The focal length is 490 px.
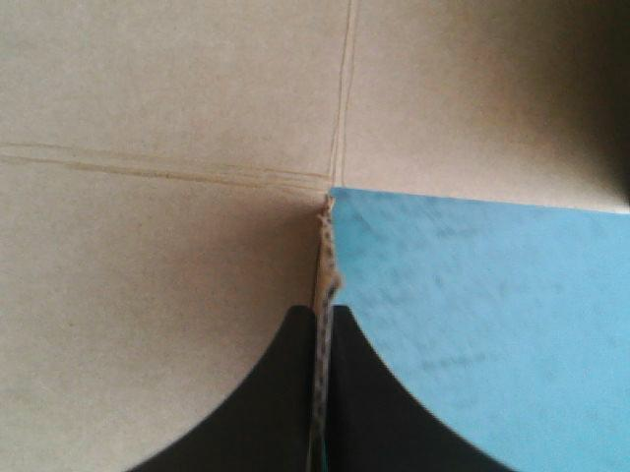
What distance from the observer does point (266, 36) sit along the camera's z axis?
0.155 meters

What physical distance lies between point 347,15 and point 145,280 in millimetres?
109

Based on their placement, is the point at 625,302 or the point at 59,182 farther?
the point at 625,302

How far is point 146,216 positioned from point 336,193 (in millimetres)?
63

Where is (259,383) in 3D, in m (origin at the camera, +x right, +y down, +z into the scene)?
(-0.009, 0.029, 0.083)

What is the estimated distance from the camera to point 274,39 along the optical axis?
15.6cm

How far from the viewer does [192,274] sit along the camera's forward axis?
0.164 meters

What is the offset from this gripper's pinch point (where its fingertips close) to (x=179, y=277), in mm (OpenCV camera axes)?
(-46, -10, 41)

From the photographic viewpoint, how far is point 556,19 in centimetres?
17.0

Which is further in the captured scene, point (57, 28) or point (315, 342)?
point (57, 28)

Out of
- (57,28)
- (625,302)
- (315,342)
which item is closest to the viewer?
(315,342)

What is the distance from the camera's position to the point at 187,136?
0.513ft

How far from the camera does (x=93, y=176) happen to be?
0.154 metres

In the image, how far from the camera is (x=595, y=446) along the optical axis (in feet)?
0.645

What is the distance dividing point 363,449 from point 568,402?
16.3cm

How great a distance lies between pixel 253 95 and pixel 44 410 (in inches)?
4.90

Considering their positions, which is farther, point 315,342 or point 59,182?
point 59,182

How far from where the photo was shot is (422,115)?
0.550ft

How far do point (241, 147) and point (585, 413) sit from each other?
16.8 cm

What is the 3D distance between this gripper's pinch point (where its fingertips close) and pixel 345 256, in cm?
5.1

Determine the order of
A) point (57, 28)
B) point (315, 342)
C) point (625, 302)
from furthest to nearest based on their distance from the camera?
point (625, 302) → point (57, 28) → point (315, 342)

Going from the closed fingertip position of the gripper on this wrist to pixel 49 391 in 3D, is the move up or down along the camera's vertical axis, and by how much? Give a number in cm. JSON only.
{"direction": "down", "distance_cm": 2.7}

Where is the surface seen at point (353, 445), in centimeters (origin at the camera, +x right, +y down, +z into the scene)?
(0.5, 3.1, 6.5)

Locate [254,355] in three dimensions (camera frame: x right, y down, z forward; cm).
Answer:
(-2.1, 5.0, 17.2)

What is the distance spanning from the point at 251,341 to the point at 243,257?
0.031m

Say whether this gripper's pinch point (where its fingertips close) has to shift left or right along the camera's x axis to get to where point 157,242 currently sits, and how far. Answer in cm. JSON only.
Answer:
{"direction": "left", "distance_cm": 5.3}

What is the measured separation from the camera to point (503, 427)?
0.188 m
